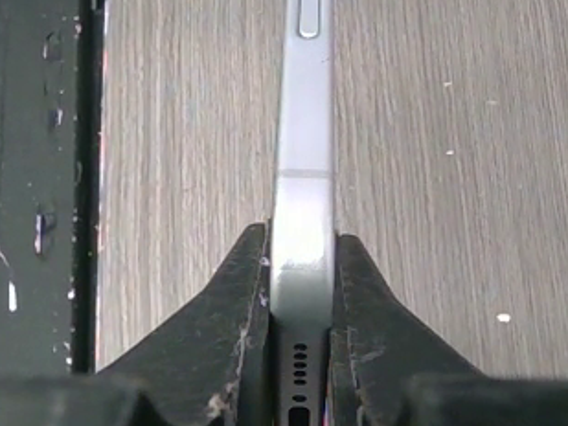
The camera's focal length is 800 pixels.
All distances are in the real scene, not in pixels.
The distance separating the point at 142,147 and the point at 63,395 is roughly 0.373 meters.
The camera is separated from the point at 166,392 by 0.077 meters.
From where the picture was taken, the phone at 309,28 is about 0.117 meters away.
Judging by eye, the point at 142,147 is 0.401 meters from the camera.
